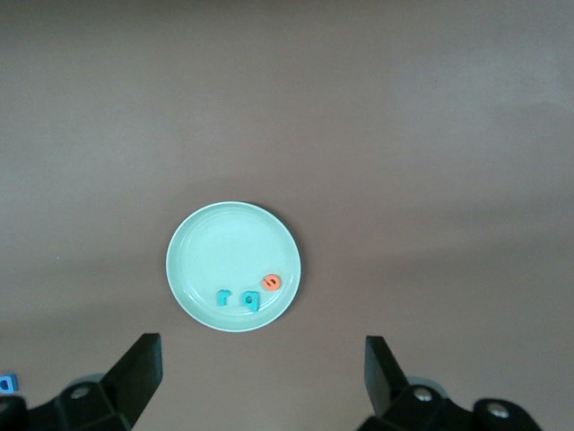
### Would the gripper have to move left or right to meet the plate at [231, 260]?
left

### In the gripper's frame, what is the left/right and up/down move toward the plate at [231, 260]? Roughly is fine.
left: 7cm, down: 5cm

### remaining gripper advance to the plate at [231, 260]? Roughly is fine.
36cm

